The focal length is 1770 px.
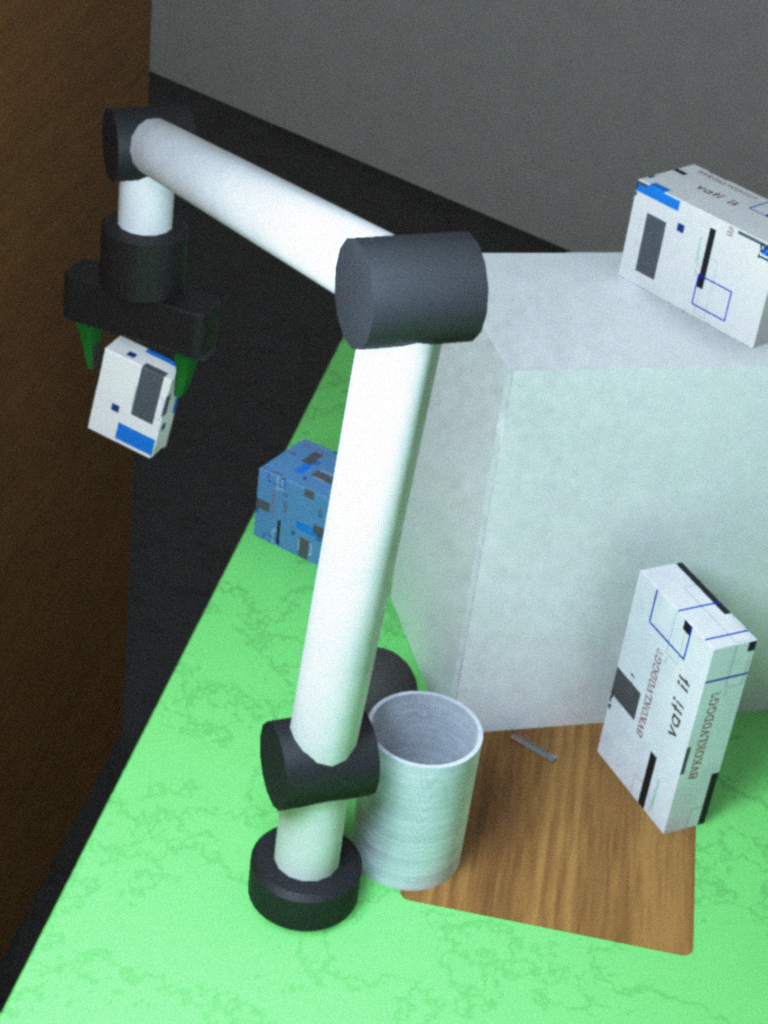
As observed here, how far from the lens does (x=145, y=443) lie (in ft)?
5.094

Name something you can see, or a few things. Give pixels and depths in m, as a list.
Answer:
- mug (418, 798): 1.194 m

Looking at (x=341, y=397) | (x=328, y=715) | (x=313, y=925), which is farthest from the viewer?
(x=341, y=397)

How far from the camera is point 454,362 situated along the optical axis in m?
1.323

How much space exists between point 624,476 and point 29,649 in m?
1.003

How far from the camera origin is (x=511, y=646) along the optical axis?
1349mm

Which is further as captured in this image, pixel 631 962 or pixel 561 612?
pixel 561 612

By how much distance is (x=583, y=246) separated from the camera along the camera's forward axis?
4.165m

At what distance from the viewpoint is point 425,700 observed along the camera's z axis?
1.246 meters

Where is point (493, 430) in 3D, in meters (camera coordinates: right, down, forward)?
(0.077, -0.057, 1.242)

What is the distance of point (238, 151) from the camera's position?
4466mm

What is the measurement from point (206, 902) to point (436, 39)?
3312 mm

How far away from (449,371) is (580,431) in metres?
0.134

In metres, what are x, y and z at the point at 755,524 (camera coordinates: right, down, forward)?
(0.280, 0.009, 1.338)

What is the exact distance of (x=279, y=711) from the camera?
138.7cm

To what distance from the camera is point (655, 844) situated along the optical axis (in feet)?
4.295

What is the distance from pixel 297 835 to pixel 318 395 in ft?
2.339

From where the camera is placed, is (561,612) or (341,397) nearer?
(561,612)
